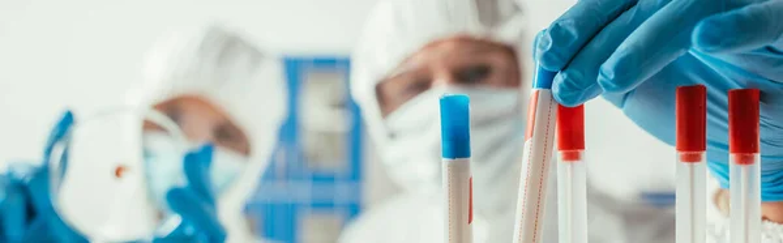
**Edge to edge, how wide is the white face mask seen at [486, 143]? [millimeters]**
162 mm

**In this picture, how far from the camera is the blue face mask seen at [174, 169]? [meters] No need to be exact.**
1.30 m

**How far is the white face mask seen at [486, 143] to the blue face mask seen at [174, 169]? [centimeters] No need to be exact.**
37 cm

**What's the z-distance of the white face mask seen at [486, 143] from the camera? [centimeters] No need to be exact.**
125 cm

